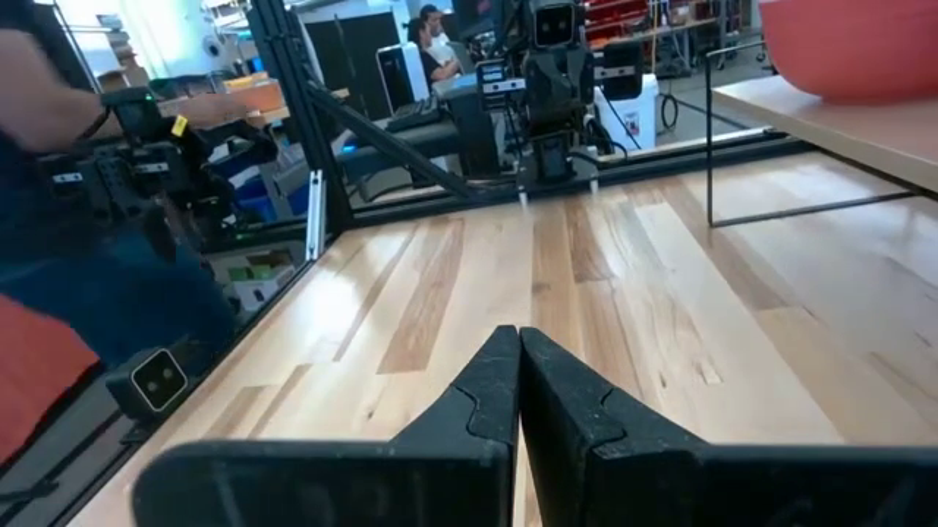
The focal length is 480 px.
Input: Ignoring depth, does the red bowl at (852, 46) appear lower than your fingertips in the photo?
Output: no
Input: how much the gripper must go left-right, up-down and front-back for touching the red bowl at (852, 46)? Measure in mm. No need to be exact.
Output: 231 millimeters to the right; 83 millimeters up; 237 millimeters forward
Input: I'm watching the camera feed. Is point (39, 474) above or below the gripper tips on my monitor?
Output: below
